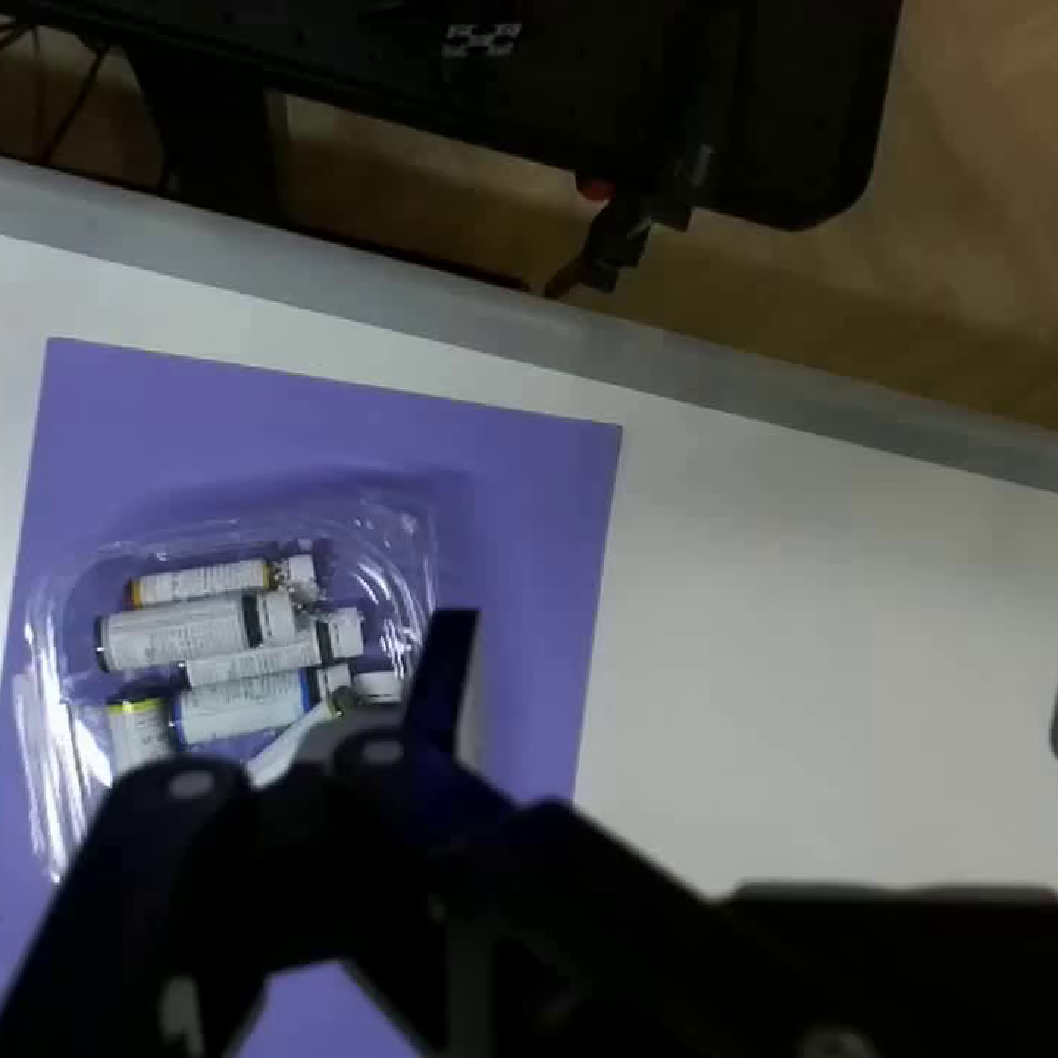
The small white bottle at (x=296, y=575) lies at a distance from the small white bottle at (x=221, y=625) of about 4 centimetres.
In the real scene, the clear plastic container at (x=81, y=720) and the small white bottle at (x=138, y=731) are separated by 4 centimetres, point to point.
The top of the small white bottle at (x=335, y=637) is 4 centimetres above the table.
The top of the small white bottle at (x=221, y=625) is 4 centimetres above the table.
